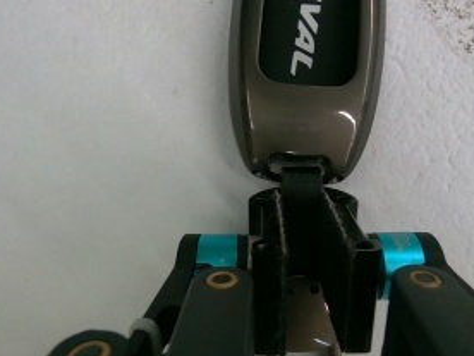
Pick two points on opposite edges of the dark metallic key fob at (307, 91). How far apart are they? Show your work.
Real span ≈ 3.4 cm
Endpoints: (230, 91), (376, 91)
Span in the image = 376 - 230 = 146 px
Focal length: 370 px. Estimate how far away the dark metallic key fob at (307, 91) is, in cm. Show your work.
Depth = focal length × real span / span in the image = 370 × 3.4 / 146 = 8.6 cm
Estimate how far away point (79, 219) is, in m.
0.11
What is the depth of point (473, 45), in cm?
11.4
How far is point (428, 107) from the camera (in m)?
0.11
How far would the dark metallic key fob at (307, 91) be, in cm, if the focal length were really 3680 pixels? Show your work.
Depth = focal length × real span / span in the image = 3680 × 3.4 / 146 = 85.7 cm
